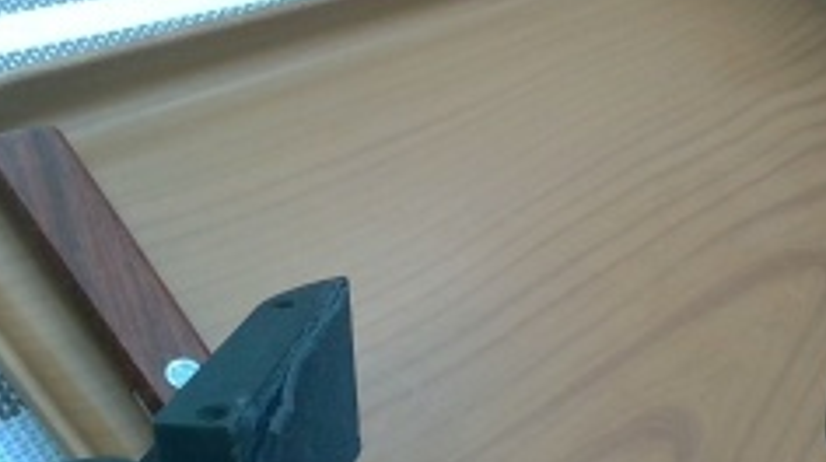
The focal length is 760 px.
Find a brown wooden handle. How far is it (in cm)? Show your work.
Position in the image: (29, 162)
Endpoints: (68, 277), (128, 235)
Apparent size = √((128 - 68)² + (277 - 235)²) = 73 px
Real size ≈ 1.3 cm
Distance from the camera = focal length · real size / apparent size = 760 · 1.3 / 73 = 13.5 cm
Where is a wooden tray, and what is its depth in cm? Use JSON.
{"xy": [614, 134], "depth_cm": 23.6}
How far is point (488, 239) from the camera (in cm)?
19.2
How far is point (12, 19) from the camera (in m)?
0.173
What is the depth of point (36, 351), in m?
0.133
